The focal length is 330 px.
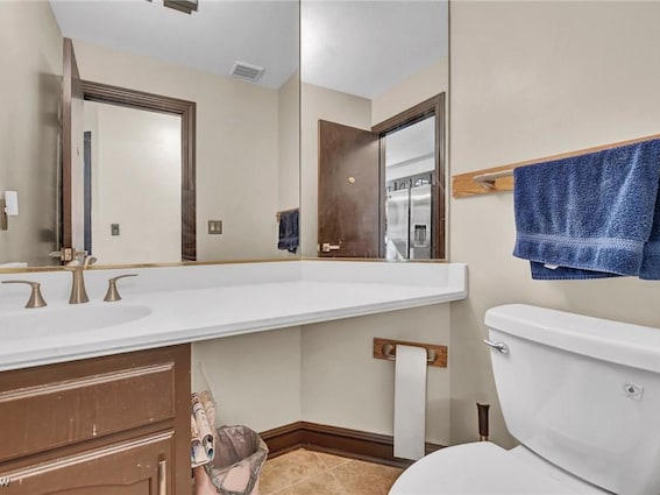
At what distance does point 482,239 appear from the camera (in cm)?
133

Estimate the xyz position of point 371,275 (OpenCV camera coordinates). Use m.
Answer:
(0.19, 0.13, 1.53)

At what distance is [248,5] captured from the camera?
148cm

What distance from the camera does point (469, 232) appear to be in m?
1.37

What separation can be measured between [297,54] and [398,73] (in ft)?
1.66

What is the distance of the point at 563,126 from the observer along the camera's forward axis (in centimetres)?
113

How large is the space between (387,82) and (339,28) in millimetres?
368

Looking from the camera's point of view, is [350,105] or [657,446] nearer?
[657,446]

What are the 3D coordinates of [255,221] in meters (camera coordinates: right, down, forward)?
(-0.35, -0.12, 1.52)

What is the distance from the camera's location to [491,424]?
132 centimetres

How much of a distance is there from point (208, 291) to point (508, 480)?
1116 mm

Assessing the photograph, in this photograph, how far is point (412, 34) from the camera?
1501 millimetres

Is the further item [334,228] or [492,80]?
[334,228]

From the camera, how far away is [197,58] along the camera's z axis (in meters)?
1.37

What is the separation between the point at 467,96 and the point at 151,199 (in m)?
1.33

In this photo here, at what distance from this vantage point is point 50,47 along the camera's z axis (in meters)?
1.10

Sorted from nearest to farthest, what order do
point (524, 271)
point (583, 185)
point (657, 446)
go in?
1. point (657, 446)
2. point (583, 185)
3. point (524, 271)

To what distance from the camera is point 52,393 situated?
64 centimetres

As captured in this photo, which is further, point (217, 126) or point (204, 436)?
point (217, 126)

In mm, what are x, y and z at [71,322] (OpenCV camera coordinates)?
(-780, 224, 971)

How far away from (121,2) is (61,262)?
981 mm

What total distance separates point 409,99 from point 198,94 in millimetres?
920

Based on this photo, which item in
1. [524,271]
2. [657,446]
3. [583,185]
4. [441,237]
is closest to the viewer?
[657,446]
